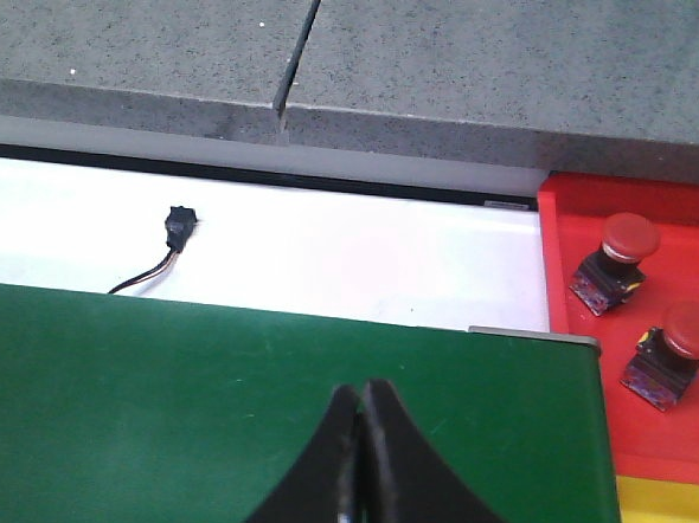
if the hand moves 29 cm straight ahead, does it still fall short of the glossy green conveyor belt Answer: no
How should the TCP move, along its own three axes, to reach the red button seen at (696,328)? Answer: 19.5 cm to the right, 8.3 cm down, 21.7 cm forward
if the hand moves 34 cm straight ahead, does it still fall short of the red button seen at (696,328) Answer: no
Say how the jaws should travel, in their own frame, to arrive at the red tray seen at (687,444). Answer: 21.0 cm to the right, 16.9 cm down, 22.2 cm forward
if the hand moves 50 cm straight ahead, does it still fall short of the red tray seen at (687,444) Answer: no
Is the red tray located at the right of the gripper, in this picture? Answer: yes
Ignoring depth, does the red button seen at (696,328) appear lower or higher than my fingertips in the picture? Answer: higher
